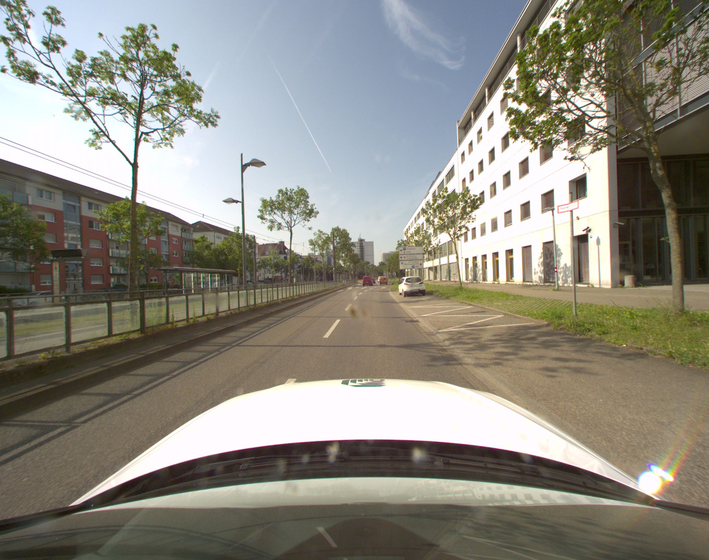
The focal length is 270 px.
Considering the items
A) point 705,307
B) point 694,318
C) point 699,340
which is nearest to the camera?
point 699,340

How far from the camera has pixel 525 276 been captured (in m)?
22.0

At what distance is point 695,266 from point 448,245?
29.0m

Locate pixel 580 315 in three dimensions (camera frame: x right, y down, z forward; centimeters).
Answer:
(574, 94, 689)

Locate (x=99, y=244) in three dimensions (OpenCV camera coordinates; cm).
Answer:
(-3888, -500, 3975)

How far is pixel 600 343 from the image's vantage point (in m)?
5.18

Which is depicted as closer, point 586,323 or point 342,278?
point 586,323

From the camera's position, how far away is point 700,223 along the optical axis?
52.4 feet

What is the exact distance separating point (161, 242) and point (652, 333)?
66377 mm

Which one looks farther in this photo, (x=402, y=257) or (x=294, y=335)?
(x=402, y=257)

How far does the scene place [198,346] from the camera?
6.14 meters

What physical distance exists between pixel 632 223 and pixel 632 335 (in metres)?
14.7

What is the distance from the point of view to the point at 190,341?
20.7ft

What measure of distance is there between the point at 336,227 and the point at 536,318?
1491 inches

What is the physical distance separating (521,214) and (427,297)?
1196cm

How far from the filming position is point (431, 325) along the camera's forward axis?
8.47m

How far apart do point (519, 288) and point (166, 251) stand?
6084cm

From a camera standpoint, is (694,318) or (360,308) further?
(360,308)

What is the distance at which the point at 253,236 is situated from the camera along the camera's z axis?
129ft

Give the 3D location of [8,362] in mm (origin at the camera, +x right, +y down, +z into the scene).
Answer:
(-4852, 1147, 3665)

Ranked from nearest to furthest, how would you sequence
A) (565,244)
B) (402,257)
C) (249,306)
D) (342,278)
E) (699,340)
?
(699,340) → (249,306) → (565,244) → (402,257) → (342,278)

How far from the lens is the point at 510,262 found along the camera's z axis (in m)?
24.7

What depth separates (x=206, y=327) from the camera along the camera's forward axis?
7.68 m
